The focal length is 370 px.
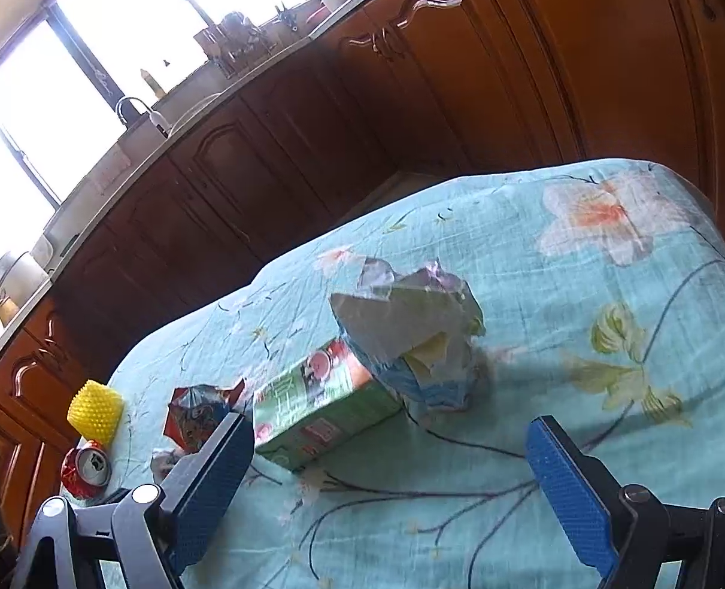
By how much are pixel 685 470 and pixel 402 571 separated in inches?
4.88

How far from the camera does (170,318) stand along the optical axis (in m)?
1.41

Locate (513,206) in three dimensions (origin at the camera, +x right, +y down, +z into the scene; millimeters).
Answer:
(109, -66, 248)

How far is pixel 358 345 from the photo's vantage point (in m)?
0.16

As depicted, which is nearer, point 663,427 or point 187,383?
point 663,427

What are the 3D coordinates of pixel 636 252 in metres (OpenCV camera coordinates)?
(0.148, -0.025, 0.159)

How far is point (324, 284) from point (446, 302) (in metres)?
0.19

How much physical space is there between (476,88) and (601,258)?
2.638ft

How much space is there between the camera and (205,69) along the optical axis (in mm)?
1417

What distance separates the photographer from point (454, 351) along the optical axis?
0.478 ft

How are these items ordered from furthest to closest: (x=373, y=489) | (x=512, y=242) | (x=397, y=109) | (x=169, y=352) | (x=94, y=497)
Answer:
1. (x=397, y=109)
2. (x=169, y=352)
3. (x=94, y=497)
4. (x=512, y=242)
5. (x=373, y=489)

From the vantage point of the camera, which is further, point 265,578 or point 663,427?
point 265,578

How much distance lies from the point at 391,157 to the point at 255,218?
61.9 centimetres

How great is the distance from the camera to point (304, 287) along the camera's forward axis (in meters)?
0.34

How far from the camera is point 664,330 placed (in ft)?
0.41

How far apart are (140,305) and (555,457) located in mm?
1596

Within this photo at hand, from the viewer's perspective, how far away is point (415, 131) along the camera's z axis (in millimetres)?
1188

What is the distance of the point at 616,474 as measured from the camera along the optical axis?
0.10 m

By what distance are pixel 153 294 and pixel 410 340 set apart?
1.49 m

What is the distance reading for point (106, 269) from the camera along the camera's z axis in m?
1.23

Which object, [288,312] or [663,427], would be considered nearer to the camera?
[663,427]

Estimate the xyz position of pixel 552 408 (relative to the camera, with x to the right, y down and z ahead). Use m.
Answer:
(0.083, 0.049, 0.141)

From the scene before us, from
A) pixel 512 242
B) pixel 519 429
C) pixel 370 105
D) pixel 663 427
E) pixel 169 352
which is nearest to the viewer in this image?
pixel 663 427
